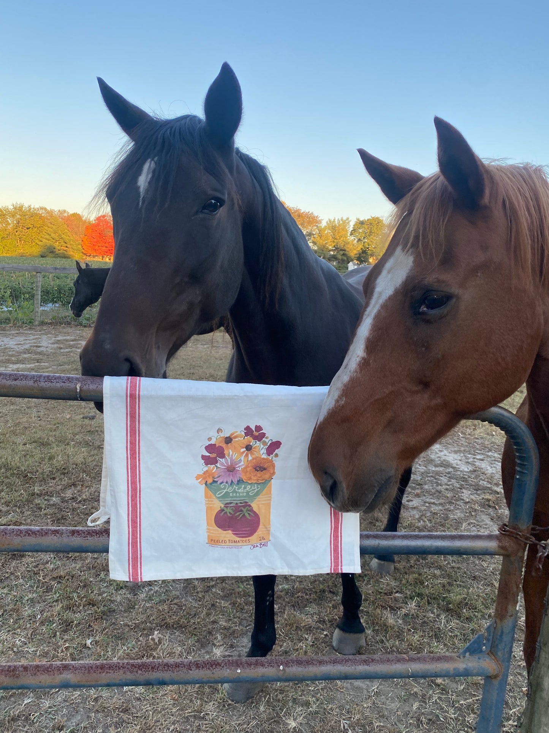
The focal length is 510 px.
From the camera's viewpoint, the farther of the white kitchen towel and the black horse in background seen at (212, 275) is the black horse in background.
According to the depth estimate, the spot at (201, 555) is 1024 mm from the camera.
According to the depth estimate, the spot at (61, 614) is 1944 mm from the camera.
